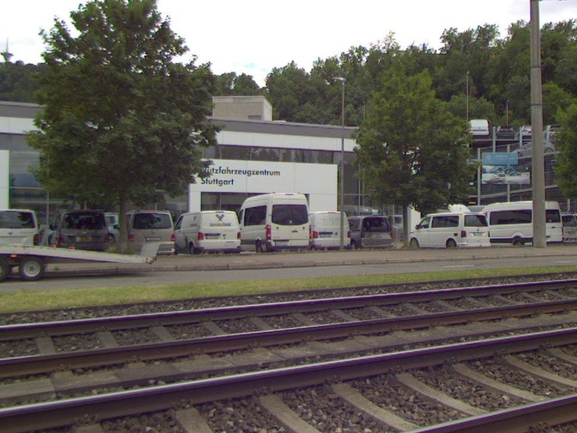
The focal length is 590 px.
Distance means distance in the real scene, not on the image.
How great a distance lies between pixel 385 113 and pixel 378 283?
14621 mm

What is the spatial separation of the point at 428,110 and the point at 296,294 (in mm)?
15842

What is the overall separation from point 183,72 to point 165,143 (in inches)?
88.2

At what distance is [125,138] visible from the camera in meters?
19.1

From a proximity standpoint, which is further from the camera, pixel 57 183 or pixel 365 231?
pixel 365 231

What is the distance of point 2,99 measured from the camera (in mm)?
30055

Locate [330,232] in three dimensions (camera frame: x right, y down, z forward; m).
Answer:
(1.83, 0.64, 25.47)

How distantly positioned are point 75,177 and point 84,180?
350 mm

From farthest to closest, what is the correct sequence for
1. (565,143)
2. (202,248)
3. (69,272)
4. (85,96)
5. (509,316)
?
(565,143)
(202,248)
(85,96)
(69,272)
(509,316)

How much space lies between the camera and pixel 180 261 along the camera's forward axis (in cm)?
1745

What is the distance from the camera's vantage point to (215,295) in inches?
346

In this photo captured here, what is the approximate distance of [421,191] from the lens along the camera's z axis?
2295 cm

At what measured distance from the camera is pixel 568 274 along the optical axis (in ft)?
40.0

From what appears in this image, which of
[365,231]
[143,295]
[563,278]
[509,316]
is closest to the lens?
[509,316]

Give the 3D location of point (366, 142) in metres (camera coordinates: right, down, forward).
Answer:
(3.16, -2.92, 23.72)

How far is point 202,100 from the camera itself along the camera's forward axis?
20.3m

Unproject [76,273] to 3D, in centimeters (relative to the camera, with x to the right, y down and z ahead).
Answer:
(-521, 135, 1476)

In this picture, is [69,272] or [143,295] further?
[69,272]

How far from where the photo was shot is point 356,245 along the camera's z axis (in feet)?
73.2

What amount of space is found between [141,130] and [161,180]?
6.86 ft

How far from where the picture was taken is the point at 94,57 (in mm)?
17761

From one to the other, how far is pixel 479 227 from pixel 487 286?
63.8 feet

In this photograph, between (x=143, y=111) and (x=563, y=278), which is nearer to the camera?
(x=563, y=278)
